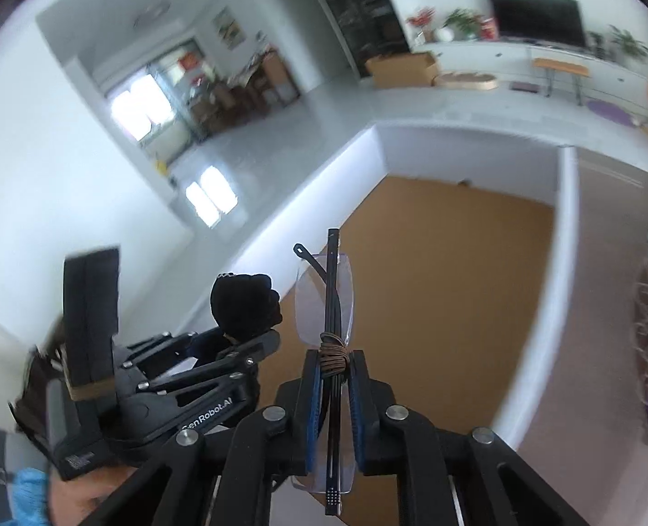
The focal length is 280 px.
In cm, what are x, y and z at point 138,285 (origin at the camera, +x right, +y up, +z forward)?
(-130.7, -13.3, 166.0)

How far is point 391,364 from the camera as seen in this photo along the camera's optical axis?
27.3 cm

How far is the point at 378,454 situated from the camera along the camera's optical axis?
0.06 meters

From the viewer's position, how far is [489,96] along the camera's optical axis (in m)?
1.81

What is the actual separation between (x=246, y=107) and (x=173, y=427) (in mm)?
4311

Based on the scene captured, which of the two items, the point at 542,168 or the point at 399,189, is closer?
the point at 542,168

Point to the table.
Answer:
[600, 293]

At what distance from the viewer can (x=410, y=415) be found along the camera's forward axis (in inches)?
2.81

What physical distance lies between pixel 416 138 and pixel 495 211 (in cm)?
16.3

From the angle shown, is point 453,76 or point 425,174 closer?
point 425,174

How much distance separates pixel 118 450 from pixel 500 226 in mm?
431

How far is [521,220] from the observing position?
313mm

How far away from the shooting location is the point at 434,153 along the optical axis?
388 mm

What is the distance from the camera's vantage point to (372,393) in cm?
8.5

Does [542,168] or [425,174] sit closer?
[542,168]

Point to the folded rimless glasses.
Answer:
(326, 302)

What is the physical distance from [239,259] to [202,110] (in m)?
4.51

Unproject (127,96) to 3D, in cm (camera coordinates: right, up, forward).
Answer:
(-296.4, 259.2, 290.9)

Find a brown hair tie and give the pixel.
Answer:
(333,361)

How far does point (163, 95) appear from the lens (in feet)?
10.92
